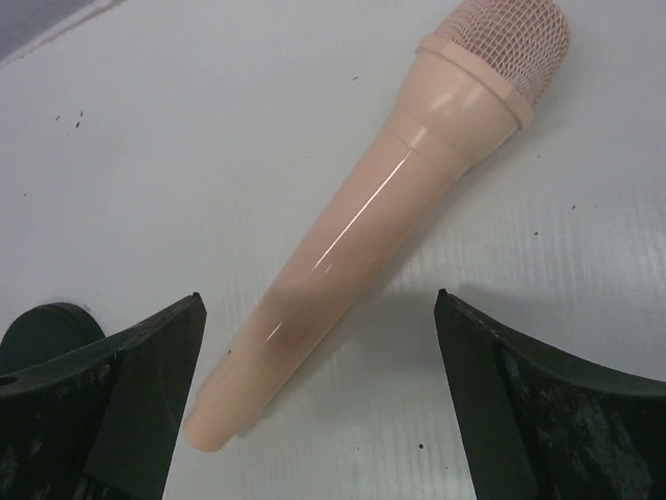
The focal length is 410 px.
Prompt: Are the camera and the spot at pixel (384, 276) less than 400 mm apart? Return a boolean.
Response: True

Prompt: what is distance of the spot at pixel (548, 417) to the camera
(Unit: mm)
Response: 71

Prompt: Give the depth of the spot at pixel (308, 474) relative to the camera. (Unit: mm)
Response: 197

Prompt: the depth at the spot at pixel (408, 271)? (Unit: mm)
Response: 183

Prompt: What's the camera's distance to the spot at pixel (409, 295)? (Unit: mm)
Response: 182

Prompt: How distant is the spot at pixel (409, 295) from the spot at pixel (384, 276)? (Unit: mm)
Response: 14

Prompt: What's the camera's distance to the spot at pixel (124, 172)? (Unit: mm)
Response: 262

